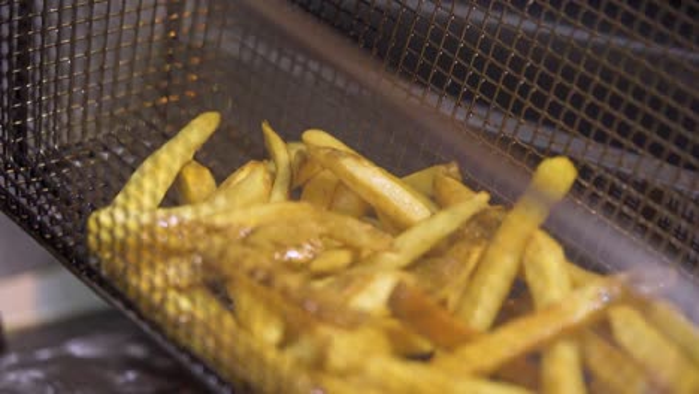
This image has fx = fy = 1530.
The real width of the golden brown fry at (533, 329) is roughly 1.1 cm.
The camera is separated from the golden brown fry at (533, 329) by 51.2 cm.
